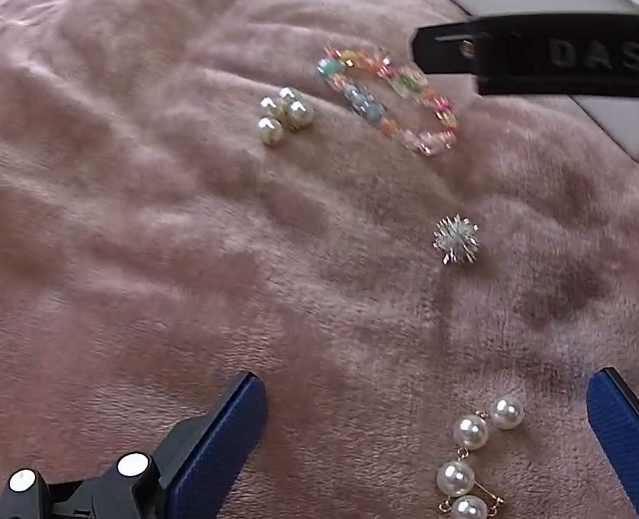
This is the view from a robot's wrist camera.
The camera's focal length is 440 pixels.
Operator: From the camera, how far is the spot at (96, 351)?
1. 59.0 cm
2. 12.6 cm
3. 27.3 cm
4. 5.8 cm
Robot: 2
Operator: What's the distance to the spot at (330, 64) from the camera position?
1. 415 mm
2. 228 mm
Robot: 2
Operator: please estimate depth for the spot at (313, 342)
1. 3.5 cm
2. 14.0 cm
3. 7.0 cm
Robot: 2
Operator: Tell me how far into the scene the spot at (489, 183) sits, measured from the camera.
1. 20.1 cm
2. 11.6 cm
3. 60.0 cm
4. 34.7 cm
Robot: 1
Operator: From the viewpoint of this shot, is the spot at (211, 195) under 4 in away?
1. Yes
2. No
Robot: 2
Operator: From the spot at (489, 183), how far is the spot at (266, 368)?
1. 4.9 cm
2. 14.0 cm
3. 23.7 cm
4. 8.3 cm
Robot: 2
